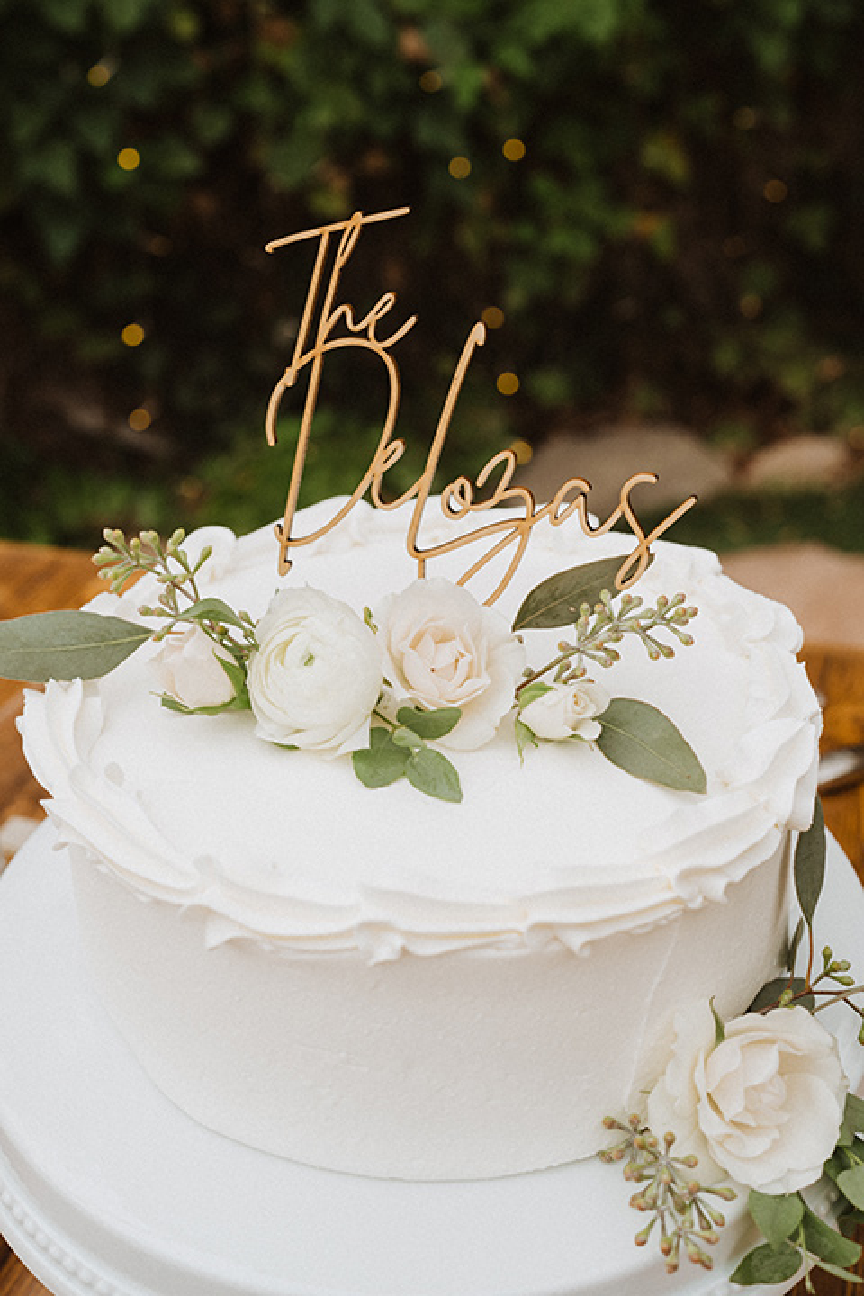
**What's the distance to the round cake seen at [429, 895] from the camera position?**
The distance from the camera to the round cake seen at [429, 895] is 51.7 cm.

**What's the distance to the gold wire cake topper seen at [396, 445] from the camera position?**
The distance from the camera to the gold wire cake topper seen at [396, 445] is 57.4 cm.

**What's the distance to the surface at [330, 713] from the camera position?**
The distance from the camera to the surface at [330, 713] is 55.5 cm.

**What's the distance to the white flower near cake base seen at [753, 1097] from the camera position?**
The distance from the camera to the white flower near cake base seen at [753, 1097] is 53.7 cm.

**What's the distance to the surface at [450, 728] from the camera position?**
The distance from the camera to the surface at [450, 728] is 56.1 cm.

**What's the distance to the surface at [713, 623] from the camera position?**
The distance from the camera to the surface at [713, 623] is 65.1 cm.

